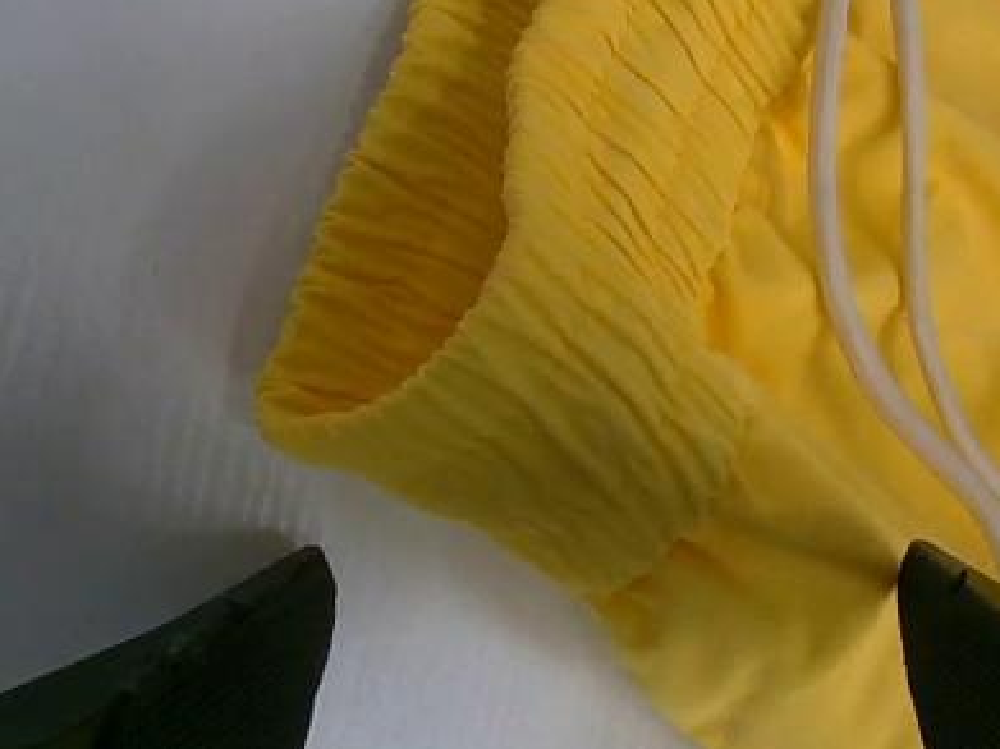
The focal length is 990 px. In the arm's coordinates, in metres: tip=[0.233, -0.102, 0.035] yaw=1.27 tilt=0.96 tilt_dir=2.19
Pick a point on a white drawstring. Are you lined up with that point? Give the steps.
White drawstring: pixel (960, 463)
Going straight down, the gripper lands at: (604, 560)
Error right in the picture ≈ 0.074 m
Error up in the picture ≈ 0.006 m
Picture right, in the arm's axes = (cos(yaw), sin(yaw)) = (cos(1.27), sin(1.27)) = (0.296, 0.955)
Picture up, in the arm's axes = (-sin(yaw), cos(yaw)) = (-0.955, 0.296)
Move = error right × picture right + error up × picture up = 0.074 × (0.296, 0.955) + 0.006 × (-0.955, 0.296) = (0.016, 0.072) m
Target = tip + move = (0.233, -0.102) + (0.016, 0.072) = (0.249, -0.030) m
Length of the move = √(0.016² + 0.072²) = 0.074 m
Lined up (within 0.02 m)? 0.074 ≥ 0.02, so no
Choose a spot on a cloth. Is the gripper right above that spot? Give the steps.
Cloth: pixel (556, 336)
Going straight down, the gripper lands at: (604, 560)
Error right in the picture ≈ -0.022 m
Error up in the picture ≈ 0.035 m
Picture right, in the arm's axes = (cos(yaw), sin(yaw)) = (cos(1.27), sin(1.27)) = (0.296, 0.955)
Picture up, in the arm's axes = (-sin(yaw), cos(yaw)) = (-0.955, 0.296)
Move = error right × picture right + error up × picture up = -0.022 × (0.296, 0.955) + 0.035 × (-0.955, 0.296) = (-0.040, -0.011) m
Target = tip + move = (0.233, -0.102) + (-0.040, -0.011) = (0.193, -0.113) m
Length of the move = √((-0.040)² + (-0.011)²) = 0.041 m
Lined up (within 0.02 m)? 0.041 ≥ 0.02, so no
